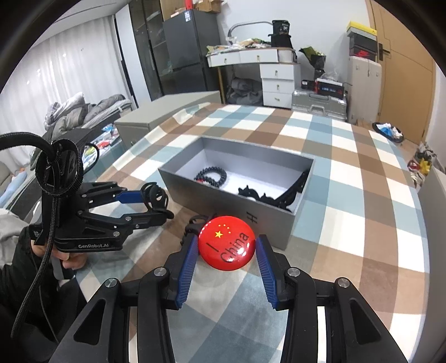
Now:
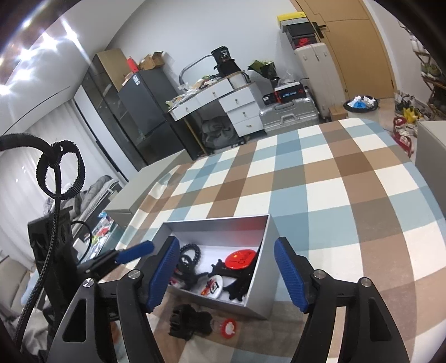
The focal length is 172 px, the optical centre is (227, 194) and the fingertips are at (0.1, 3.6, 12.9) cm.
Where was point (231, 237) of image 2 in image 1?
[264, 169]
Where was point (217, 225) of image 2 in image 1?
[254, 152]
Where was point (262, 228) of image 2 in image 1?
[300, 169]
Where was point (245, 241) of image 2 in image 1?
[275, 177]
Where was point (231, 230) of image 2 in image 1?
[267, 162]
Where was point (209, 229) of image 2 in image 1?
[245, 154]
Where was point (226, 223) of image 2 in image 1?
[265, 154]
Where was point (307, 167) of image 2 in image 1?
[334, 148]
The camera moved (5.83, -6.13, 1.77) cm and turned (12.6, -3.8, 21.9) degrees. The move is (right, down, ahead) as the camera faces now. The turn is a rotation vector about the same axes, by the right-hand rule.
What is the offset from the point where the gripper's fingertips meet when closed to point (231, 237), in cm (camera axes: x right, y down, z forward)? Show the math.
Match in image 1: (264, 169)
Lens distortion: small
Without the rotation = (264, 169) rotated by (-12.6, 3.8, -21.9) degrees = (270, 192)
Disparity in y = 192 − 237 = -45 px
Pixels from centre = 192 − 194 = -2 px
Depth = (focal length × move down − pixels from centre × move ahead) / disparity = (172 × (-6.13) − (-2) × 1.77) / (-45) = (-1054.36 − (-3.54)) / (-45) = -1050.82 / (-45) = 23.4 cm
Right of the camera = (x − centre x) × depth / focal length = (231 − 227) × 23.4 / 172 = 0.5 cm
Down from the camera = (y − centre y) × depth / focal length = (237 − 194) × 23.4 / 172 = 5.8 cm
Offset = (right, down, depth) − fingertips = (0.5, 5.8, 23.4) − (0.1, 3.6, 12.9) = (0.4, 2.2, 10.5) cm
Is that point where the fingertips would close? no
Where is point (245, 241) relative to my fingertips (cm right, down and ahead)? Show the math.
Match in image 1: (275, 177)
Lens distortion: small
Without the rotation = (275, 177) rotated by (-12.6, 3.8, -21.9) degrees = (284, 195)
Disparity in y = 195 − 241 = -46 px
Pixels from centre = 195 − 194 = 1 px
Depth = (focal length × move down − pixels from centre × move ahead) / disparity = (172 × (-6.13) − 1 × 1.77) / (-46) = (-1054.36 − 1.77) / (-46) = -1056.13 / (-46) = 23.0 cm
Right of the camera ≈ 2.4 cm
Down from the camera ≈ 6.5 cm
Offset = (right, down, depth) − fingertips = (2.4, 6.5, 23.0) − (0.1, 3.6, 12.9) = (2.3, 2.9, 10.1) cm
Is that point where the fingertips would close? no
